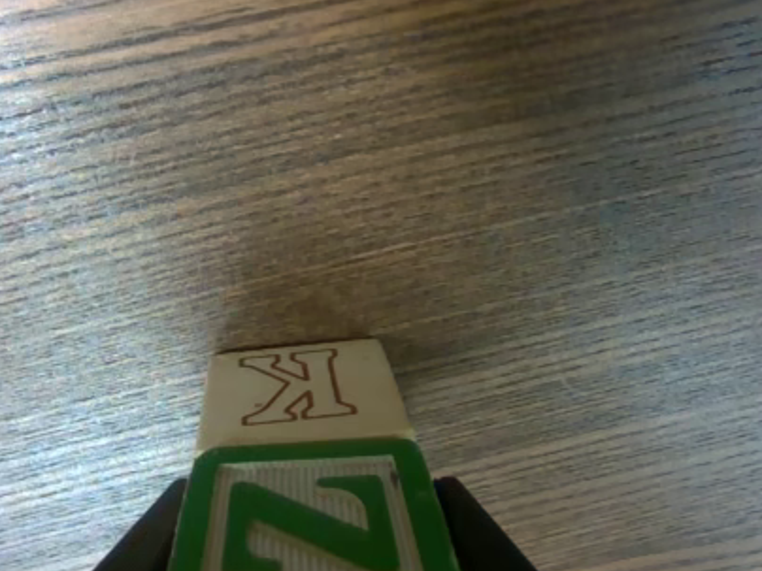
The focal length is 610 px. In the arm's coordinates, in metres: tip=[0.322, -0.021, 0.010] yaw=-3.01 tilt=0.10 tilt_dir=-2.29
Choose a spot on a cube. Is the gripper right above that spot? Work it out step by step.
Cube: pixel (314, 551)
Going straight down, the gripper lands at: (314, 421)
Error right in the image ≈ -0.002 m
Error up in the image ≈ 0.015 m (measured parallel to the ground, though from here the point appears below the landing spot)
Image right, in the arm's axes = (cos(yaw), sin(yaw)) = (cos(-3.01), sin(-3.01)) = (-0.991, -0.131)
Image up, in the arm's axes = (-sin(yaw), cos(yaw)) = (0.131, -0.991)
Move = error right × image right + error up × image up = -0.002 × (-0.991, -0.131) + 0.015 × (0.131, -0.991) = (0.004, -0.015) m
Goal = tip + move = (0.322, -0.021) + (0.004, -0.015) = (0.326, -0.036) m
Distance to move = √(0.004² + (-0.015)²) = 0.016 m
Lined up (within 0.02 m)? 0.016 < 0.02, so yes
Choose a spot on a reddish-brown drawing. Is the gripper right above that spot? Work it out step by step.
Reddish-brown drawing: pixel (310, 391)
Going straight down, the gripper lands at: (314, 421)
Error right in the image ≈ -0.002 m
Error up in the image ≈ 0.017 m
Image right, in the arm's axes = (cos(yaw), sin(yaw)) = (cos(-3.01), sin(-3.01)) = (-0.991, -0.131)
Image up, in the arm's axes = (-sin(yaw), cos(yaw)) = (0.131, -0.991)
Move = error right × image right + error up × image up = -0.002 × (-0.991, -0.131) + 0.017 × (0.131, -0.991) = (0.004, -0.017) m
Goal = tip + move = (0.322, -0.021) + (0.004, -0.017) = (0.326, -0.038) m
Distance to move = √(0.004² + (-0.017)²) = 0.017 m
Lined up (within 0.02 m)? 0.017 < 0.02, so yes
